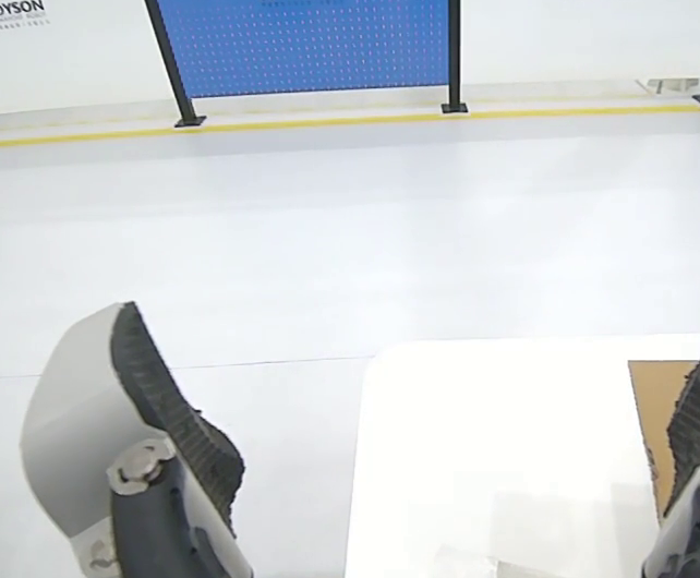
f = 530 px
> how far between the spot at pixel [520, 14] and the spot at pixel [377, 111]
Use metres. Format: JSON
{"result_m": 0.87}
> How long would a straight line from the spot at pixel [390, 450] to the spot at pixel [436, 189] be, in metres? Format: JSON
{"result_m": 1.81}
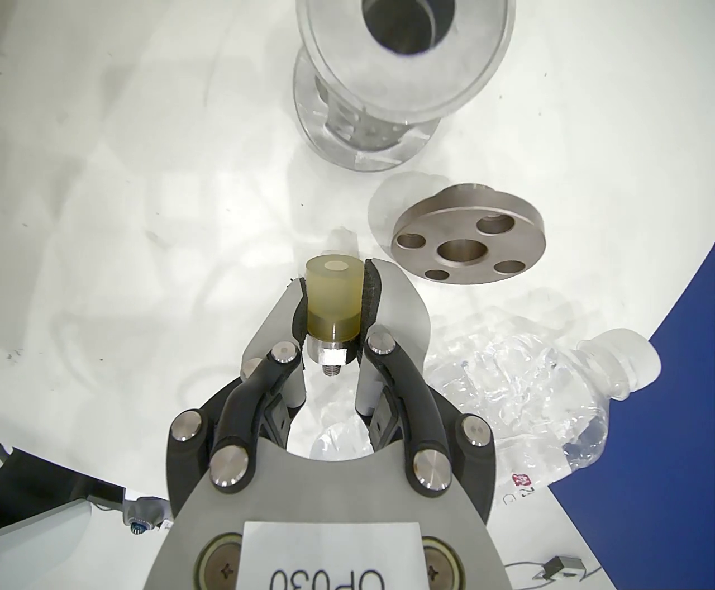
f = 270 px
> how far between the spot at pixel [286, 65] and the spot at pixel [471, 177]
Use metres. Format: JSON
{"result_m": 0.44}
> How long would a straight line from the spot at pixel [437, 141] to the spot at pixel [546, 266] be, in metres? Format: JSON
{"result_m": 0.43}
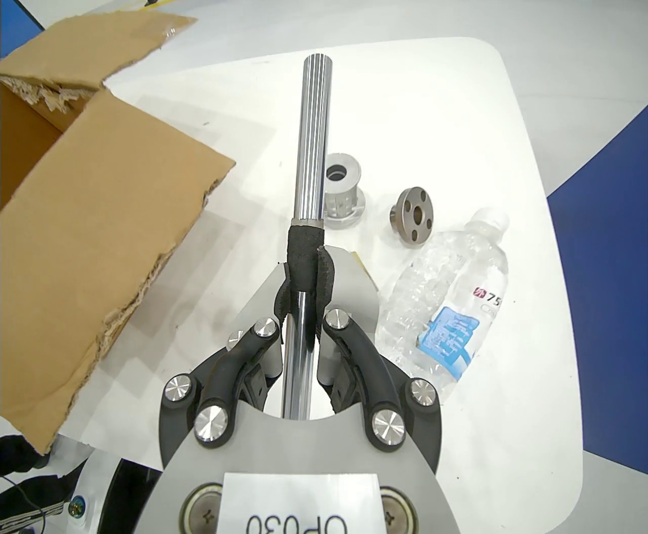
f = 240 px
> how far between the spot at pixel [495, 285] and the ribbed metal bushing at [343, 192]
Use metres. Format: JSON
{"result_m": 0.14}
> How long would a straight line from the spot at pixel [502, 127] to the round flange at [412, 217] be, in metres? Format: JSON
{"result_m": 0.19}
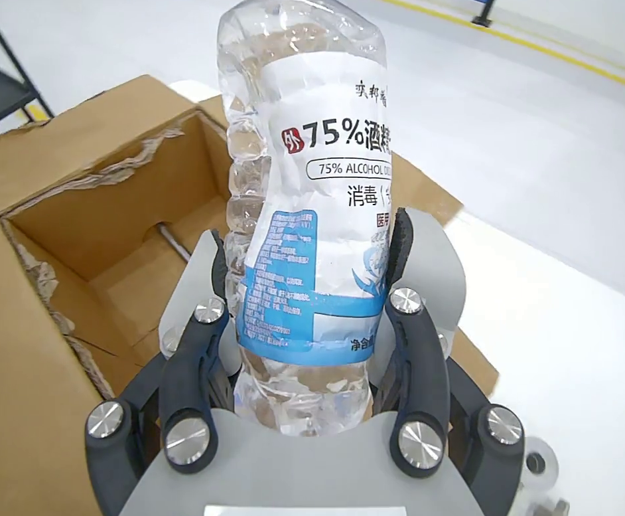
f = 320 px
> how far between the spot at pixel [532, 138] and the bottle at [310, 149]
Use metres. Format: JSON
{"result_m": 1.92}
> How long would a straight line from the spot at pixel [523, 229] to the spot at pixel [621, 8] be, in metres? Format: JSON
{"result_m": 1.91}
